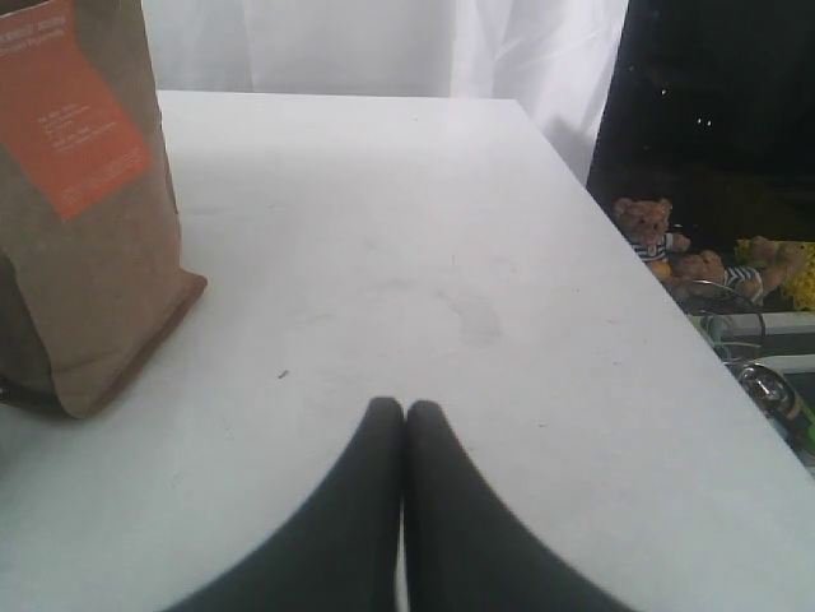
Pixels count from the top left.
Q: in the gripper's frame, how should the end effector translate to align with the upright orange-brown pouch @ (89, 191)?
Answer:
It needs 14.3 cm left and 0.7 cm up.
Along the approach direction, how far is the upright orange-brown pouch @ (89, 191) past the fingertips?
Answer:
Still 18.8 cm.
